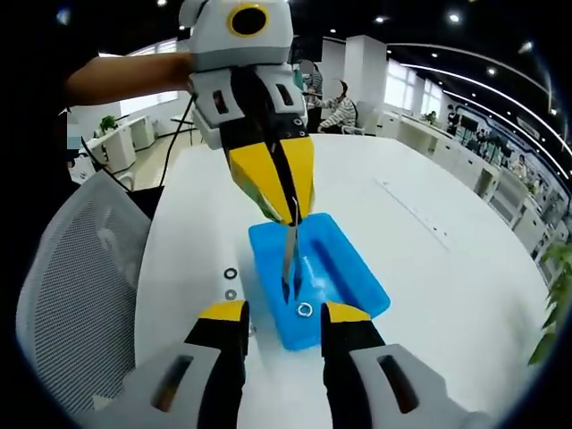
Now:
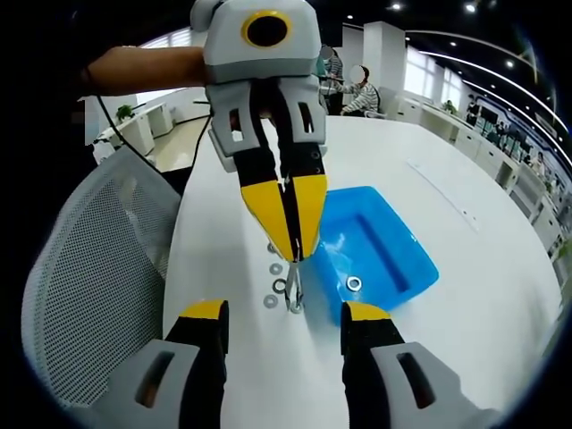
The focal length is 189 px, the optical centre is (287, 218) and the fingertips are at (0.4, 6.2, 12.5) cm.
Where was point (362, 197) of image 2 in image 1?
[319, 224]
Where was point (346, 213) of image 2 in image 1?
[304, 238]
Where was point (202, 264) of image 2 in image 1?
[169, 296]
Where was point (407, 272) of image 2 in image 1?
[361, 298]
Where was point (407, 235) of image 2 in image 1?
[359, 263]
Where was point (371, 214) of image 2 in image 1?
[327, 240]
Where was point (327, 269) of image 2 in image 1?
[278, 297]
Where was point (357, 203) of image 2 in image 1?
[315, 229]
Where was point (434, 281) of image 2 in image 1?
[386, 309]
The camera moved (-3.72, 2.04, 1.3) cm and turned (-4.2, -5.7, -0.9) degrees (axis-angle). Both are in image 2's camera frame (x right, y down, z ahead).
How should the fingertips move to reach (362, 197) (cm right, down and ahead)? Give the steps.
Same point in image 1: (319, 224)
Lens distortion: too large to triangulate
Depth ≈ 26.7 cm
Right of the camera ≈ 11.2 cm
Down from the camera ≈ -3.1 cm
From the fingertips = (right, down, depth) − fingertips = (11.2, -3.1, 26.7) − (0.4, 6.2, 12.5) = (10.8, -9.3, 14.2) cm
Between the fingers? no
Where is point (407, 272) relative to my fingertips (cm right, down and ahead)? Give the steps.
Same point in image 1: (361, 298)
Lens distortion: too large to triangulate
Depth ≈ 19.6 cm
Right of the camera ≈ 15.1 cm
Down from the camera ≈ 6.8 cm
From the fingertips = (right, down, depth) − fingertips = (15.1, 6.8, 19.6) − (0.4, 6.2, 12.5) = (14.7, 0.6, 7.1) cm
Between the fingers? no
